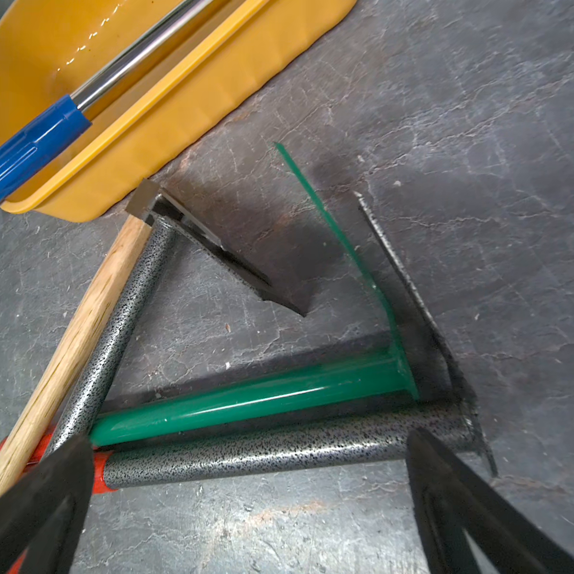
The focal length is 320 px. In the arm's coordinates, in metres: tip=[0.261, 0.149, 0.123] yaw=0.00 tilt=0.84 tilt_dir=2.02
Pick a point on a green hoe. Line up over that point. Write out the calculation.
Green hoe: at (242, 398)
Spot straight below the gripper: (319, 424)
Error right in the picture ≈ -0.048 m
Error up in the picture ≈ 0.011 m
Picture right, in the arm's axes = (cos(yaw), sin(yaw)) = (cos(0.00), sin(0.00)) = (1.000, 0.000)
Picture up, in the arm's axes = (-sin(yaw), cos(yaw)) = (0.000, 1.000)
Move = error right × picture right + error up × picture up = -0.048 × (1.000, 0.000) + 0.011 × (0.000, 1.000) = (-0.048, 0.011) m
Goal = tip + move = (0.261, 0.149) + (-0.048, 0.011) = (0.213, 0.160) m
Distance to move = √((-0.048)² + 0.011²) = 0.049 m
Lined up before moving (within 0.02 m)? 0.049 ≥ 0.02, so no
